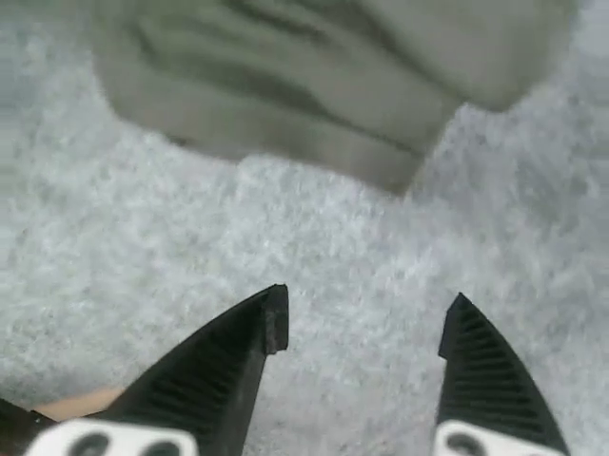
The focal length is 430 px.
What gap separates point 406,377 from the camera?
21.4 cm

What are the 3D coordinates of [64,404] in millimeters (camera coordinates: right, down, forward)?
(-135, 96, 233)

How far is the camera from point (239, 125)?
16.2cm

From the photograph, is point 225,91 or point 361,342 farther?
point 361,342

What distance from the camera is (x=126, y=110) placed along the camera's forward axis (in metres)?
0.16

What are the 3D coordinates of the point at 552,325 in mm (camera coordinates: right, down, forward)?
(109, 44, 197)

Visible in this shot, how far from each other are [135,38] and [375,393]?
19.1 cm

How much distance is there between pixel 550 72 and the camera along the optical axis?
0.496 feet

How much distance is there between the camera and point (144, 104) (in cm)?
15.9

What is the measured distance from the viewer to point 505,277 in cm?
18.7

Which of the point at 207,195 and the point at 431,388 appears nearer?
the point at 207,195

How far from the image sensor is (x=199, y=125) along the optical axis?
0.16m

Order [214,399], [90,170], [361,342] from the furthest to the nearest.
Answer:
[361,342] → [90,170] → [214,399]

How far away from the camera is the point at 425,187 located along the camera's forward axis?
6.71 inches

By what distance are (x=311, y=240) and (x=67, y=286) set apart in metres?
0.11

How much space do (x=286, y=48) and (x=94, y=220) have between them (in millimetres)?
106

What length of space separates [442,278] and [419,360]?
0.05 m

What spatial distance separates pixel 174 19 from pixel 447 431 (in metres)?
0.15

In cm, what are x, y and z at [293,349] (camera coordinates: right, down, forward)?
(-1.0, 5.9, 20.9)

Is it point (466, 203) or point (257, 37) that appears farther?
point (466, 203)

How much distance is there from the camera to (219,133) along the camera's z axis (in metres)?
0.16

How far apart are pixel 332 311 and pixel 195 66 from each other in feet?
0.39

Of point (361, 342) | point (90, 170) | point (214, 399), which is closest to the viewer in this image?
point (214, 399)
